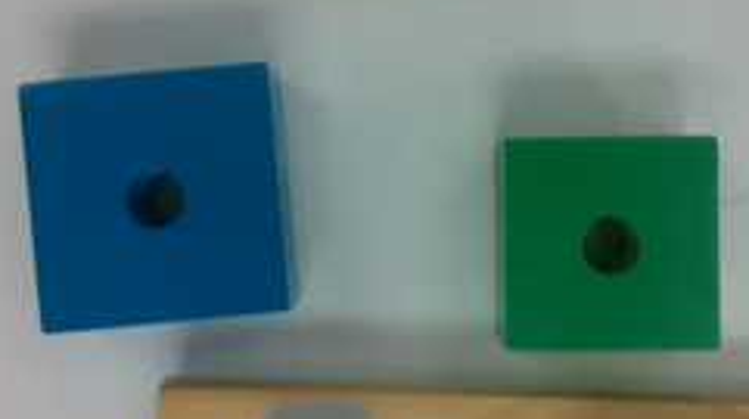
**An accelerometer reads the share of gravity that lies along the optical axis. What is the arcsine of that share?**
87 degrees.

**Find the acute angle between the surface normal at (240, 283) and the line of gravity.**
0 degrees.

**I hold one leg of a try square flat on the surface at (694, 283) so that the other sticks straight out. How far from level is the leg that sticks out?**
87 degrees.

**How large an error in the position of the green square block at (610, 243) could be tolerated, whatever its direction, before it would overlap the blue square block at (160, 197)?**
59 mm.

